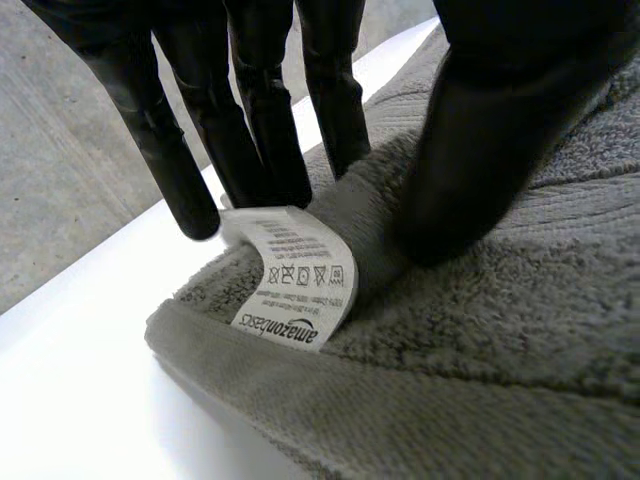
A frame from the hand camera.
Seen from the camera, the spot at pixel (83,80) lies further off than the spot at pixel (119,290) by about 13.7 centimetres.
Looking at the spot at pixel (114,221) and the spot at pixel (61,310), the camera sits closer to the spot at pixel (61,310).
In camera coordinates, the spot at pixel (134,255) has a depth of 37.2 centimetres.
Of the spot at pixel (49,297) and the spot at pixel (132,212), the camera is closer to the spot at pixel (49,297).
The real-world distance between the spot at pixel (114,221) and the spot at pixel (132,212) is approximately 2.4 centimetres.
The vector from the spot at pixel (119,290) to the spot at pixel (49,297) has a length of 12.6 centimetres.
